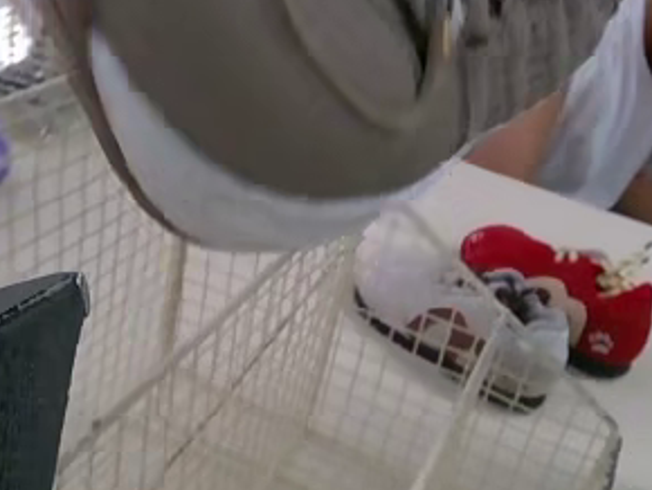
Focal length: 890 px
> I want to know how far pixel [261, 473] is from the camera. Roughly is fine. Say it as you would aloud.
Forty-six centimetres.
> Depth estimate for pixel [518, 185], please. Roughly is fine. Say it as you would aloud.
Eighty-three centimetres.
> Which is farther away in this picture, pixel [320, 360] or pixel [644, 66]?
Pixel [644, 66].
> What depth would a depth sensor at the camera report for pixel [513, 275]? Roughly is fine. Say it as you would aloud.
Fifty-seven centimetres.
